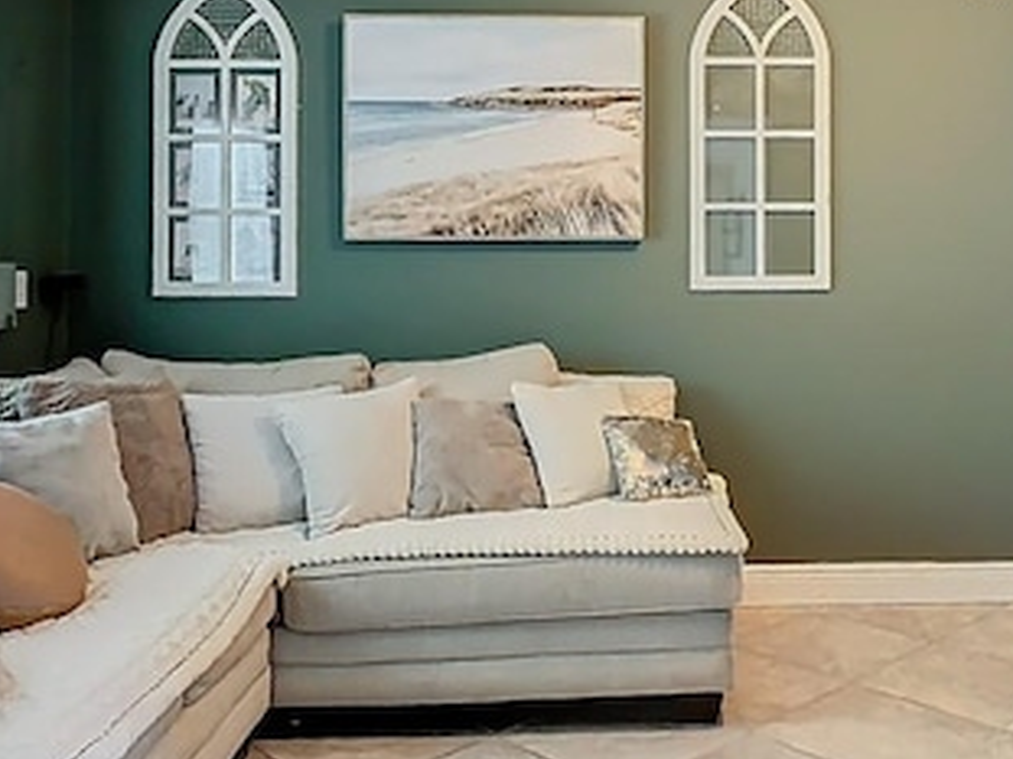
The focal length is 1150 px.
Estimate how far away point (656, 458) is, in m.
3.48
